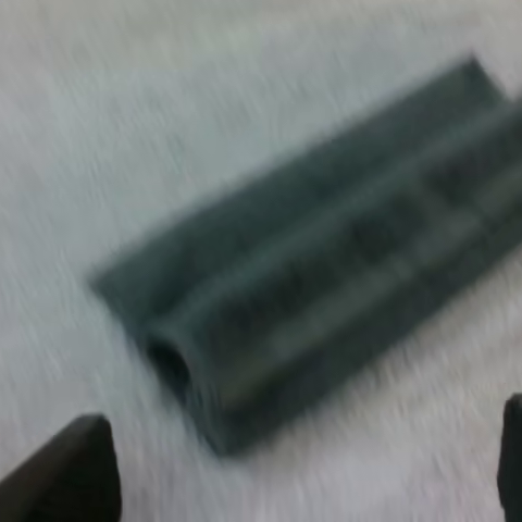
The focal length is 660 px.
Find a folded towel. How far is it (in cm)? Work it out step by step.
Pixel: (349, 273)
Edge pixels: (301, 153), (422, 320)
Apparent size = sqrt((422 - 301)^2 + (320 - 153)^2) = 206 px
Real size ≈ 11.7 cm
Depth = focal length * real size / apparent size = 660 * 11.7 / 206 = 37.5 cm
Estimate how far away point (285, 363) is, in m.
0.34
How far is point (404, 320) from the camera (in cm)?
36.0
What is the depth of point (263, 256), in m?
0.35
